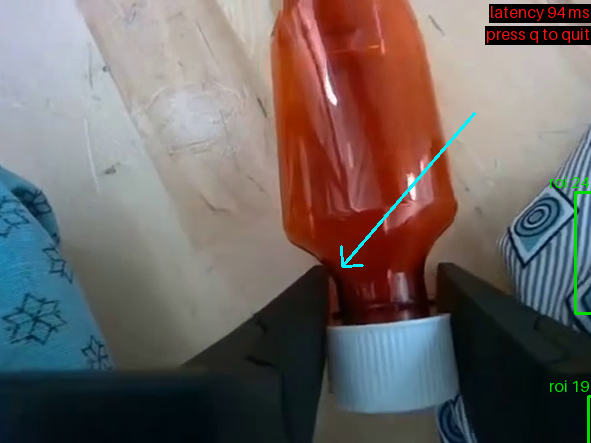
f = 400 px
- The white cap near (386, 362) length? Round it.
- 3 cm
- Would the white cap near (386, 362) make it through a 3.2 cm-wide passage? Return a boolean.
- true
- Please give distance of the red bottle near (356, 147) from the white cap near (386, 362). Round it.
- 5 cm
